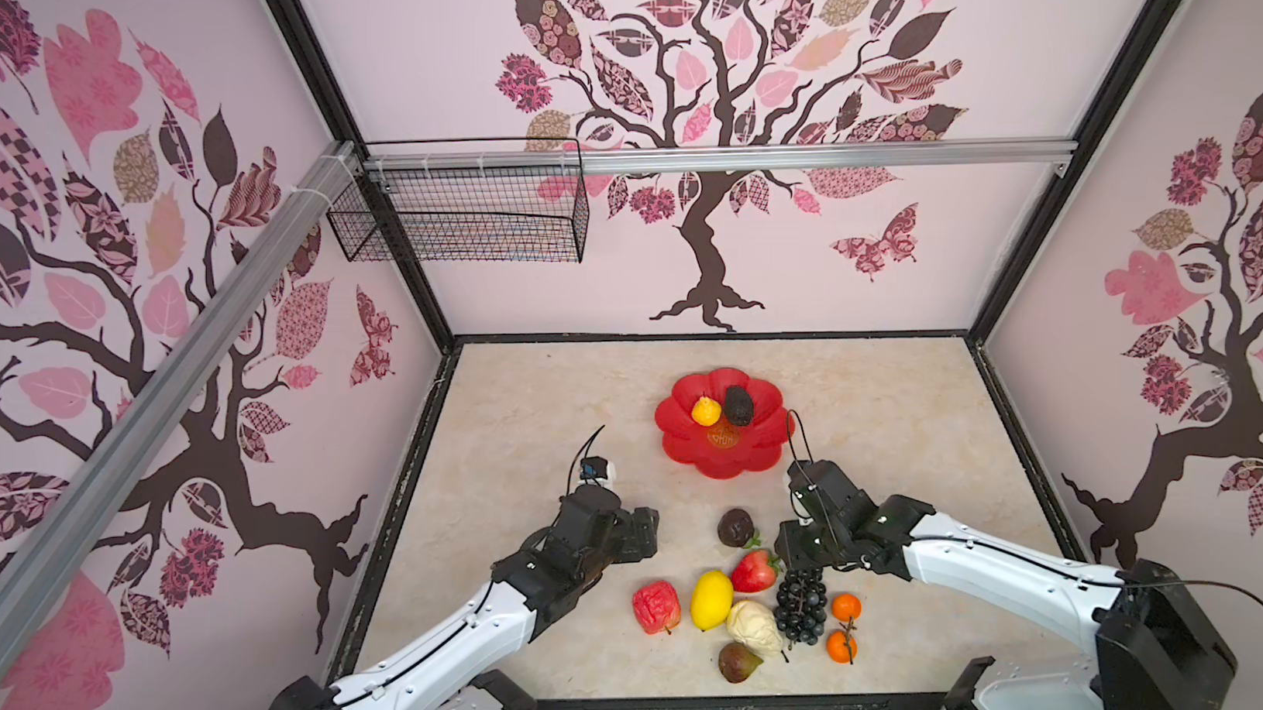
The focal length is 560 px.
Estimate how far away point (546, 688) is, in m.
0.796
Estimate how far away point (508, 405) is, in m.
1.130
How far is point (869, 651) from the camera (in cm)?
82.1
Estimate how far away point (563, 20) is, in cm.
80.5
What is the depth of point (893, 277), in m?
1.184
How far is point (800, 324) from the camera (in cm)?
127.2
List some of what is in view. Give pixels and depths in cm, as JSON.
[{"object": "black grape bunch", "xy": [802, 598], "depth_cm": 84.3}, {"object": "black wire mesh basket", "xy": [380, 217], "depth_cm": 98.3}, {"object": "red pomegranate fruit", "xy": [658, 606], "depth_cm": 80.8}, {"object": "brown green fig", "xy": [737, 663], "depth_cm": 77.3}, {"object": "yellow lemon", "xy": [713, 594], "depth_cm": 83.2}]
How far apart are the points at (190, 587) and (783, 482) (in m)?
0.825
